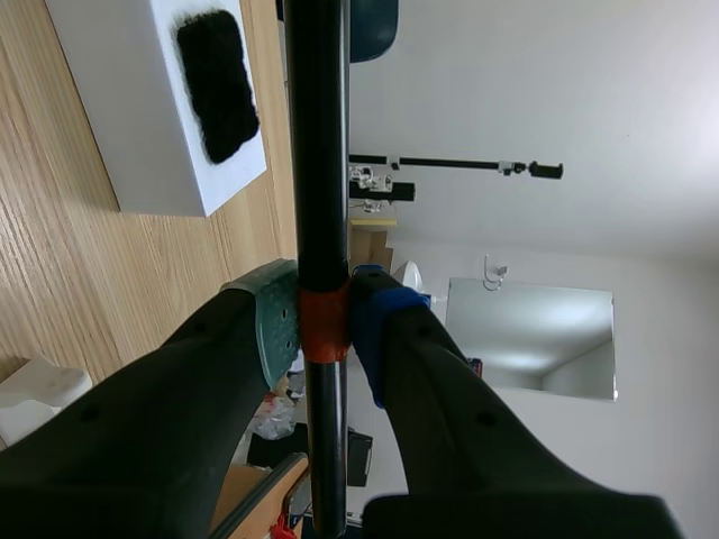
point (672, 387) camera depth (m)	2.1
point-to-point distance point (388, 89)–point (406, 216) (m)	0.7
point (667, 255)–point (638, 404) distance (m)	0.8
range to point (685, 249) (m)	2.3
depth difference (point (406, 216) farther than point (388, 89)) (m)	0.5
farther from camera (point (595, 149) vs point (667, 255))	point (667, 255)
